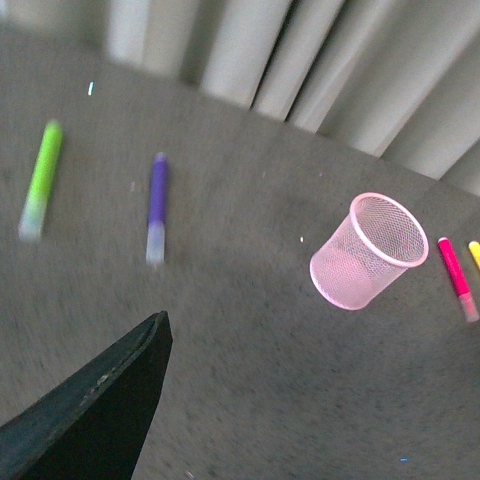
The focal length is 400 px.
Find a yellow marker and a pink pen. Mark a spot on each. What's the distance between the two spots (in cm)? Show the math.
Yellow marker: at (476, 250), depth ≈ 63.2 cm
Pink pen: at (458, 280), depth ≈ 55.4 cm
Offset across the image ≈ 7.4 cm
Depth offset = 63.2 − 55.4 = 7.8 cm
Total distance = √(offset across the image² + depth offset²) = √(7.4² + 7.8²) = 10.8 cm
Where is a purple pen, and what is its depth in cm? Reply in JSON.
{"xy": [158, 175], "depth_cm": 41.1}
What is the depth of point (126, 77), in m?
0.49
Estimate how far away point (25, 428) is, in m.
0.06
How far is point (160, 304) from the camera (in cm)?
33.6
